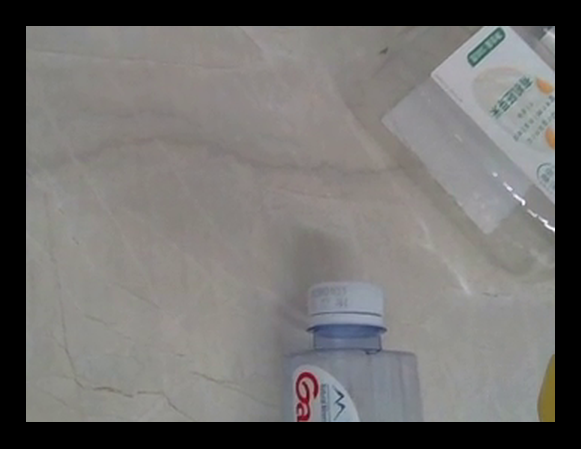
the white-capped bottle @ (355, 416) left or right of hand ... right
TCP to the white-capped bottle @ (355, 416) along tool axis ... 3.3 inches
